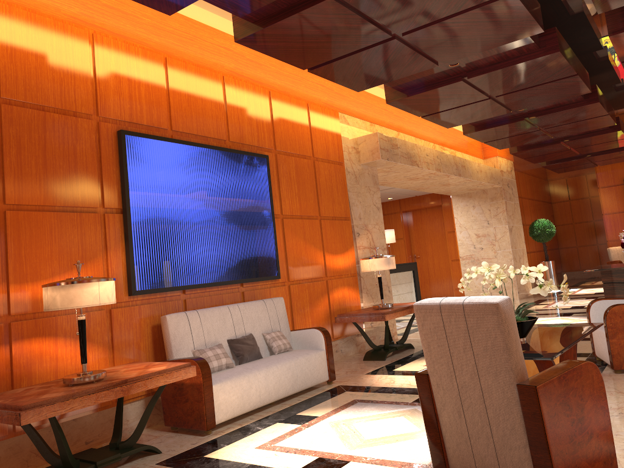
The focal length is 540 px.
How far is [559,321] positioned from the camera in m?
8.42

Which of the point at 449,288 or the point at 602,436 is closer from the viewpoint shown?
the point at 602,436

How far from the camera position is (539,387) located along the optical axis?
2359mm

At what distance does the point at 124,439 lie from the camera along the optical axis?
14.2 feet

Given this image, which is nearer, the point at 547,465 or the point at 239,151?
the point at 547,465

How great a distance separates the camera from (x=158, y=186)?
4986mm

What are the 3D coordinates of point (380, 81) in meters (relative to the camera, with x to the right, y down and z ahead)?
(0.80, -1.52, 6.31)

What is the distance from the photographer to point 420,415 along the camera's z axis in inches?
162

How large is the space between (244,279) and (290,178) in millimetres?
1596

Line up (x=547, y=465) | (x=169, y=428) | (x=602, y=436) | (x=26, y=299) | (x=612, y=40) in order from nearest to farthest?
(x=547, y=465), (x=602, y=436), (x=26, y=299), (x=169, y=428), (x=612, y=40)

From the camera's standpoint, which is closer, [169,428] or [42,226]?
[42,226]

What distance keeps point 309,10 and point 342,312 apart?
4131 millimetres

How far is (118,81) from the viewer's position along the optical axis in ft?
15.9

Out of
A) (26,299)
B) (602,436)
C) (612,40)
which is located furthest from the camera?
(612,40)

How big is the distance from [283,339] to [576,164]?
1204cm

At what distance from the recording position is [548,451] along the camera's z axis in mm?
2340

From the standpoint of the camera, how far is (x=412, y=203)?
52.2 feet

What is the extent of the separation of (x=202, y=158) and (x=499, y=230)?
9.56 metres

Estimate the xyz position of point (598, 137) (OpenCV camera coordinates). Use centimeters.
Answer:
(587, -154, 1108)

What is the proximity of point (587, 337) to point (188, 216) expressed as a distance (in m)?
5.07

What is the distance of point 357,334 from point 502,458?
5.00 meters

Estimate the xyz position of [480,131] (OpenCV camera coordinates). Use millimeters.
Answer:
(2932, -1411, 9397)

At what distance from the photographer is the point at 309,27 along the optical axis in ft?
15.4
